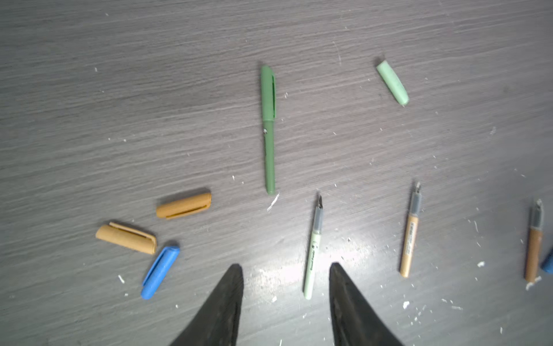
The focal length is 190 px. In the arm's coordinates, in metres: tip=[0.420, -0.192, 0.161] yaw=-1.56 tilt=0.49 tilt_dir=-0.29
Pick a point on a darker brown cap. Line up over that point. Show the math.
Darker brown cap: pixel (183, 205)
Spot straight below the gripper: (262, 209)
Offset right in the image ≈ -0.088 m
Offset up in the image ≈ 0.010 m
Image right, in the arm's axes = (cos(yaw), sin(yaw)) = (cos(-1.56), sin(-1.56)) = (0.011, -1.000)
Image up, in the arm's axes = (-sin(yaw), cos(yaw)) = (1.000, 0.011)
Move = offset right * image right + offset up * image up = -0.088 * (0.011, -1.000) + 0.010 * (1.000, 0.011) = (0.009, 0.088) m
New position = tip + move = (0.420, -0.192) + (0.009, 0.088) = (0.429, -0.104) m
Length of the move = sqrt(0.009^2 + 0.088^2) = 0.088 m
Lined up to begin with (within 0.02 m)? 0.088 >= 0.02, so no
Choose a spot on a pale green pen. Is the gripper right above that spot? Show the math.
Pale green pen: pixel (312, 248)
Spot straight below the gripper: (262, 209)
Offset right in the image ≈ 0.062 m
Offset up in the image ≈ -0.048 m
Image right, in the arm's axes = (cos(yaw), sin(yaw)) = (cos(-1.56), sin(-1.56)) = (0.011, -1.000)
Image up, in the arm's axes = (-sin(yaw), cos(yaw)) = (1.000, 0.011)
Move = offset right * image right + offset up * image up = 0.062 * (0.011, -1.000) + (-0.048) * (1.000, 0.011) = (-0.047, -0.063) m
New position = tip + move = (0.420, -0.192) + (-0.047, -0.063) = (0.373, -0.255) m
Length of the move = sqrt((-0.047)^2 + (-0.063)^2) = 0.079 m
Lined up (within 0.02 m)? 0.079 >= 0.02, so no
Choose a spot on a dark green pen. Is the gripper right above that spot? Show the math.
Dark green pen: pixel (268, 128)
Spot straight below the gripper: (262, 209)
Offset right in the image ≈ 0.006 m
Offset up in the image ≈ 0.091 m
Image right, in the arm's axes = (cos(yaw), sin(yaw)) = (cos(-1.56), sin(-1.56)) = (0.011, -1.000)
Image up, in the arm's axes = (-sin(yaw), cos(yaw)) = (1.000, 0.011)
Move = offset right * image right + offset up * image up = 0.006 * (0.011, -1.000) + 0.091 * (1.000, 0.011) = (0.091, -0.005) m
New position = tip + move = (0.420, -0.192) + (0.091, -0.005) = (0.511, -0.197) m
Length of the move = sqrt(0.091^2 + (-0.005)^2) = 0.091 m
Lined up (within 0.02 m)? 0.091 >= 0.02, so no
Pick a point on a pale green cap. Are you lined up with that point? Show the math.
Pale green cap: pixel (392, 83)
Spot straight below the gripper: (262, 209)
Offset right in the image ≈ 0.167 m
Offset up in the image ≈ 0.150 m
Image right, in the arm's axes = (cos(yaw), sin(yaw)) = (cos(-1.56), sin(-1.56)) = (0.011, -1.000)
Image up, in the arm's axes = (-sin(yaw), cos(yaw)) = (1.000, 0.011)
Move = offset right * image right + offset up * image up = 0.167 * (0.011, -1.000) + 0.150 * (1.000, 0.011) = (0.152, -0.165) m
New position = tip + move = (0.420, -0.192) + (0.152, -0.165) = (0.572, -0.357) m
Length of the move = sqrt(0.152^2 + (-0.165)^2) = 0.224 m
Lined up (within 0.02 m)? 0.224 >= 0.02, so no
